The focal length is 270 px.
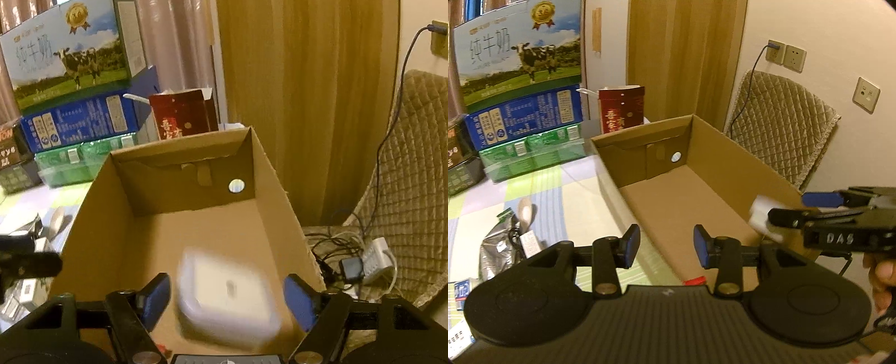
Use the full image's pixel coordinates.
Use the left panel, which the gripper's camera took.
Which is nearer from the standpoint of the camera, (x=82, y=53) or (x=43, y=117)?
(x=82, y=53)

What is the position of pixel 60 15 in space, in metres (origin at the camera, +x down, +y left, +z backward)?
(-0.305, 0.285, -0.361)

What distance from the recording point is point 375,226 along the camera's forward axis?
711mm

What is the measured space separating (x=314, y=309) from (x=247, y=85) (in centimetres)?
64.6

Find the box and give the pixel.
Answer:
(264, 194)

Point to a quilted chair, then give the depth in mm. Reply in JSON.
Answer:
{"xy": [442, 179], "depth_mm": 453}

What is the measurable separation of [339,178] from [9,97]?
182.3 cm

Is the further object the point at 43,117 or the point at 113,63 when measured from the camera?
the point at 43,117

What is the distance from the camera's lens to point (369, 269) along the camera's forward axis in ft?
1.882

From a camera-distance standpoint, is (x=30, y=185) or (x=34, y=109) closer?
(x=34, y=109)

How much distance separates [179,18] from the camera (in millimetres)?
1256

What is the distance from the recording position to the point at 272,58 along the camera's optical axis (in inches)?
24.81

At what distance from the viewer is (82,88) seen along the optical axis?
17.69 inches

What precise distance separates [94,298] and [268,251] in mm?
228

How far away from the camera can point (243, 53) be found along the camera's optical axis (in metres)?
0.622

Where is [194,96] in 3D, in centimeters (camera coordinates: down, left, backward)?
(-14.2, 4.9, -44.2)

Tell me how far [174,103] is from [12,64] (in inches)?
14.29

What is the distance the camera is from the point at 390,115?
0.716 meters

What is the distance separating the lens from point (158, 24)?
1258 mm
